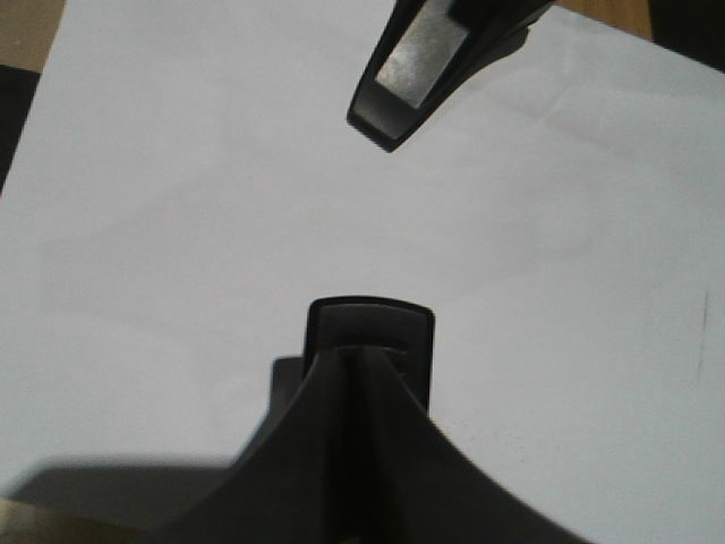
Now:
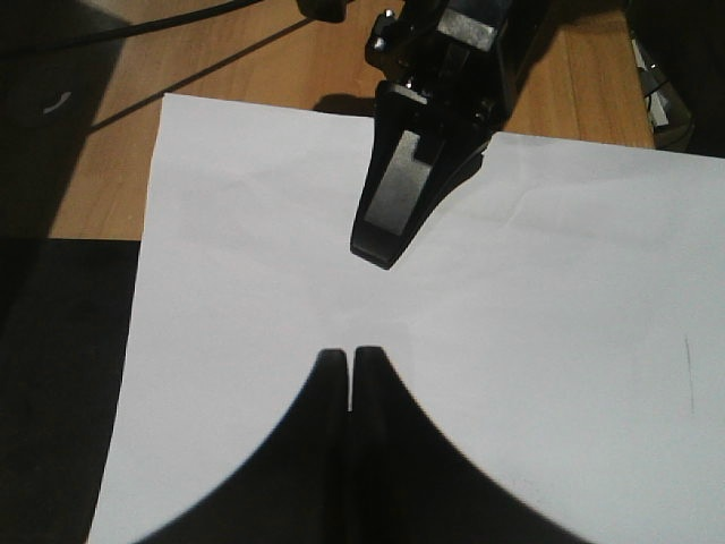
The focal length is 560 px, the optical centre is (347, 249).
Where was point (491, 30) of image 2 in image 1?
moved
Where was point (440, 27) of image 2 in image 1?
moved
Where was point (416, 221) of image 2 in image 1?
moved
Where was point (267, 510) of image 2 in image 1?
on the gripper
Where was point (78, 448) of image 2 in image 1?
out of view
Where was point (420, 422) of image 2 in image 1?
on the gripper
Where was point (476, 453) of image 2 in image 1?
[437, 395]
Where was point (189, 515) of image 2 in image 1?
on the gripper
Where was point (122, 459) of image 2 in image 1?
out of view
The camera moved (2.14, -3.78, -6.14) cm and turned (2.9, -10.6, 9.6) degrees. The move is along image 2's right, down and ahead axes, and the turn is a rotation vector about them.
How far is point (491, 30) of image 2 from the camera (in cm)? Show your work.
In image 1: it moved, so can't triangulate
Depth ≈ 20.9 cm
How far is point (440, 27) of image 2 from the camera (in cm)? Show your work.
In image 1: it moved, so can't triangulate
Depth ≈ 21.5 cm
